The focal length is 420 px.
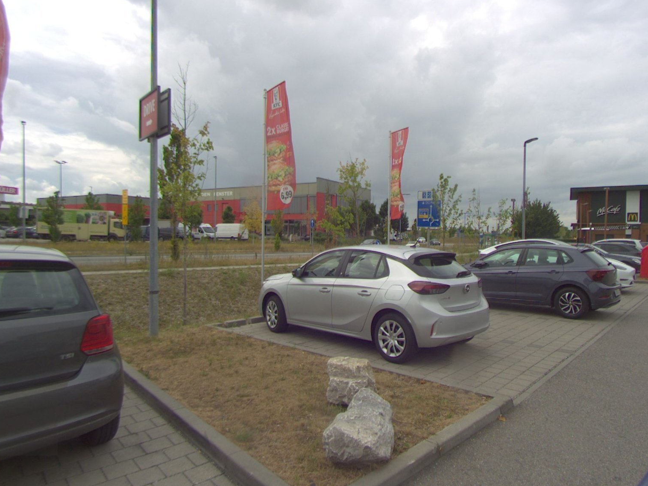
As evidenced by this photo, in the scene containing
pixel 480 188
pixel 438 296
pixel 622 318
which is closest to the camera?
pixel 438 296

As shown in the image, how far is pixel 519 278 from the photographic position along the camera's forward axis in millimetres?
8969

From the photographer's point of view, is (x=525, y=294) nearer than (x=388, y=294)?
No

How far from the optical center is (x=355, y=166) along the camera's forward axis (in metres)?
16.5

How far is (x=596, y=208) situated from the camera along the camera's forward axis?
208ft

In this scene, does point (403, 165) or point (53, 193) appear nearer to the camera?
point (403, 165)

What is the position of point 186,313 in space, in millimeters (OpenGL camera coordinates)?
(-3762, -1855, -11703)

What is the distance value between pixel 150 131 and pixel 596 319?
339 inches

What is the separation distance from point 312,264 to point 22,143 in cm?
4257

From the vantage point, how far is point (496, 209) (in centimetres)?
3117

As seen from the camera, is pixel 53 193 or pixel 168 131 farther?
pixel 53 193

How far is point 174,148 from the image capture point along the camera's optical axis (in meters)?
20.2

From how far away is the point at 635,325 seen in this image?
7316 mm

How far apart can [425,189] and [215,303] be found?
99.7ft

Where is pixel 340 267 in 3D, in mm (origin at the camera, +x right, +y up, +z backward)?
(234, -348, -6136)

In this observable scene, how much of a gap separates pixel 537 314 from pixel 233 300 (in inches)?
400

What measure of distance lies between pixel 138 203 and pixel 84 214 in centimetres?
520

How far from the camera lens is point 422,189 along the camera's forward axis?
4117cm

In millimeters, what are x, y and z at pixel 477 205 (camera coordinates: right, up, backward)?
(10075, 2348, -27479)

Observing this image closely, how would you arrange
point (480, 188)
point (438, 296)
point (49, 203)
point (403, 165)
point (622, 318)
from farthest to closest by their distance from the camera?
point (49, 203), point (480, 188), point (403, 165), point (622, 318), point (438, 296)

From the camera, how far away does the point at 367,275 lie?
19.1 ft

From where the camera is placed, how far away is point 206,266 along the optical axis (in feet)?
63.3

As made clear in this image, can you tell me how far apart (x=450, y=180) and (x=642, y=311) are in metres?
13.5
